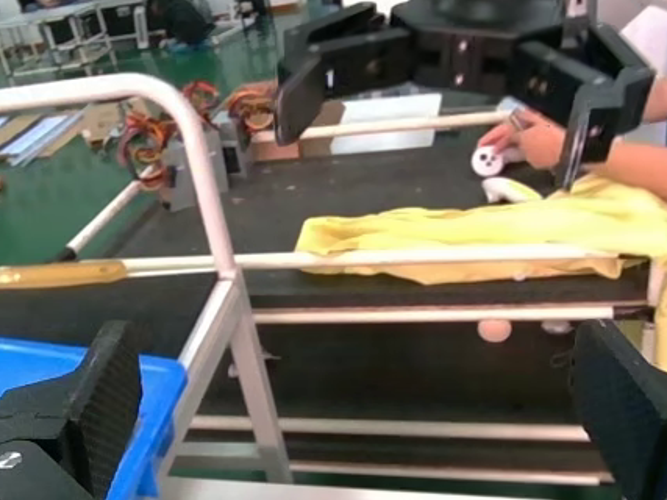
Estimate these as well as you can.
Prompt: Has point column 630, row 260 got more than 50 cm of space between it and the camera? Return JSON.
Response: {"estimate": true}

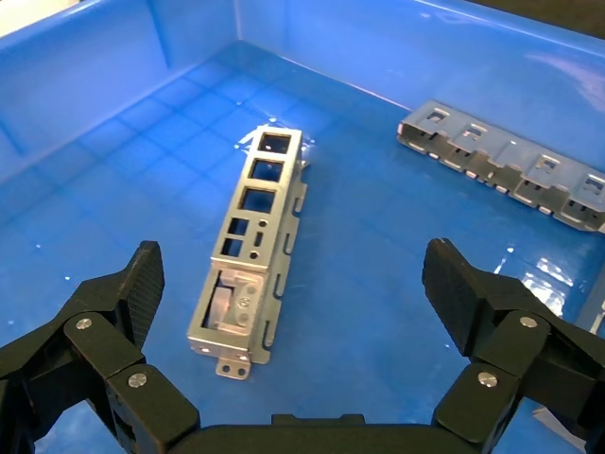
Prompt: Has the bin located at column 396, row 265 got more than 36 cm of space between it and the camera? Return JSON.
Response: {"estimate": false}

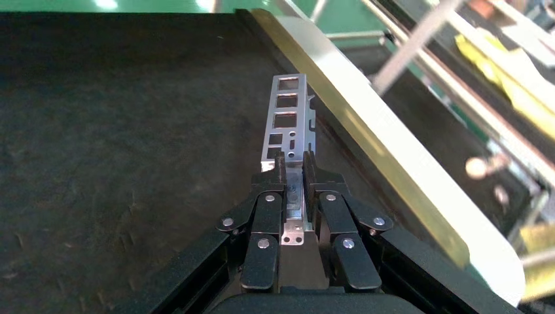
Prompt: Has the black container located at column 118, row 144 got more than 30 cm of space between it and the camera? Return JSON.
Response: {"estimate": false}

